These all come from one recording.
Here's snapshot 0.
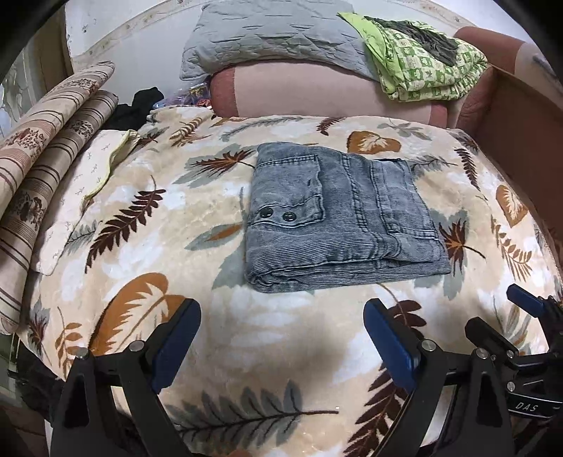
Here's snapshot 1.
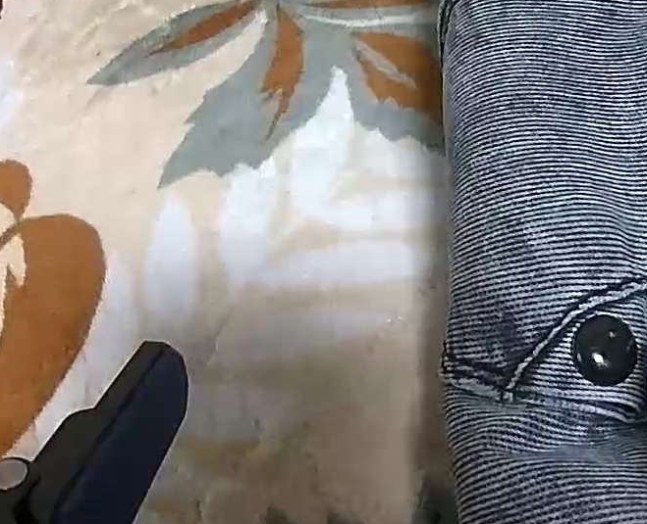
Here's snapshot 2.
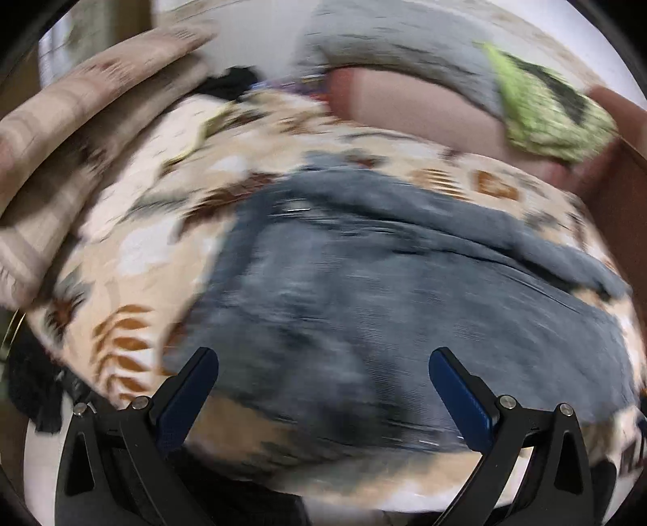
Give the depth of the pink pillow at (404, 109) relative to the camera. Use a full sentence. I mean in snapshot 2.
The camera is separated from the pink pillow at (404, 109) by 51.2 cm.
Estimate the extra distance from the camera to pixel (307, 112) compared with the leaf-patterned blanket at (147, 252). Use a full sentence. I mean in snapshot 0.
With the leaf-patterned blanket at (147, 252) set to zero depth, pixel (307, 112) sits at 30.5 cm.
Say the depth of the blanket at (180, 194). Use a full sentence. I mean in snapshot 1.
The camera sees the blanket at (180, 194) at a depth of 17.8 cm.
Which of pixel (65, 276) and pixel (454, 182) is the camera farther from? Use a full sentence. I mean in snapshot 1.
Between pixel (65, 276) and pixel (454, 182), the one lying at greater depth is pixel (65, 276).
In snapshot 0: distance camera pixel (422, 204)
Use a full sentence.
Looking through the camera, pixel (422, 204) is about 22.0 cm away.
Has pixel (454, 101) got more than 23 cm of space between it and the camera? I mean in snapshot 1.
no
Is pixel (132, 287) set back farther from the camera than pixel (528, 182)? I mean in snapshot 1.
yes
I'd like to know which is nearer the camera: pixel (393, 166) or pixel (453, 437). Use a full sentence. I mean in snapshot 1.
Of the two, pixel (393, 166) and pixel (453, 437), the one nearest the camera is pixel (453, 437).
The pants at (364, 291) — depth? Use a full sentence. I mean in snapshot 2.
The pants at (364, 291) sits 18.5 cm from the camera.
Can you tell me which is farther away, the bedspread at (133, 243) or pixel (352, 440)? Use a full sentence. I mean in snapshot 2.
Of the bedspread at (133, 243) and pixel (352, 440), the more remote from the camera is the bedspread at (133, 243).
